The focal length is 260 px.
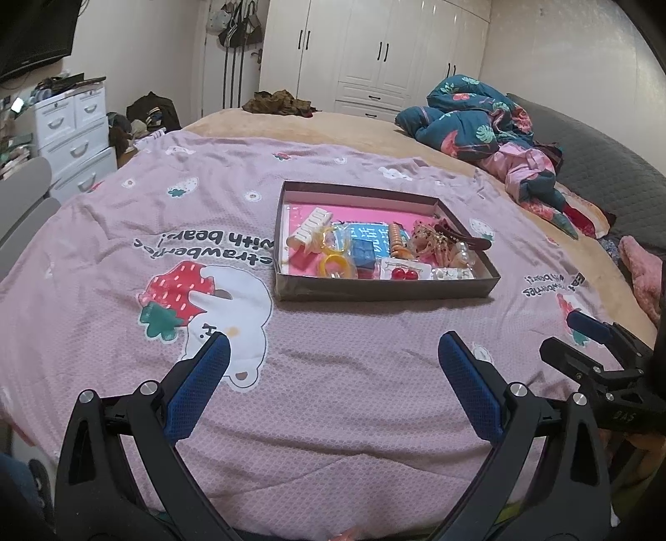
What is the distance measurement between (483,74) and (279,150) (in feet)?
9.71

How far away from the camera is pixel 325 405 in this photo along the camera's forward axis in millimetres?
184

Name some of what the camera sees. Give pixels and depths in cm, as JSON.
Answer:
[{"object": "shallow brown cardboard tray", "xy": [387, 291], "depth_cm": 27.8}, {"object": "pink strawberry blanket", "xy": [333, 395], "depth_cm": 19.2}]

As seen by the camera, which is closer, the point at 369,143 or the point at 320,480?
the point at 320,480

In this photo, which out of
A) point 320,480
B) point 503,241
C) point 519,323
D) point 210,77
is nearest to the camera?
point 320,480

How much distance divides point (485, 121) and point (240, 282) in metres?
1.30

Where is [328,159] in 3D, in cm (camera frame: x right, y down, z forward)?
(-1.1, -26.6, 60.7)

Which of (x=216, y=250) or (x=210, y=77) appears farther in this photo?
(x=210, y=77)

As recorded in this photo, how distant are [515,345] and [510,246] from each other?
0.26 metres

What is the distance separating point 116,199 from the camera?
0.34 meters

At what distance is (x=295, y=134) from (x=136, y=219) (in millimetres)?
710

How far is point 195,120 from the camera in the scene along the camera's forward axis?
8.573 ft

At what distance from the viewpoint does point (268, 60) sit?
1873 millimetres

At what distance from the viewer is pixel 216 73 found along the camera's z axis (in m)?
2.27

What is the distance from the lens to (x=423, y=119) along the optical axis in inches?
46.35

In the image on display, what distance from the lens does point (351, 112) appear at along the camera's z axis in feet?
7.68

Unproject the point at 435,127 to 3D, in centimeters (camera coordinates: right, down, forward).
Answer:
(52.0, -70.0, 108.9)

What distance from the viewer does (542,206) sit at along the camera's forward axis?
0.71 meters
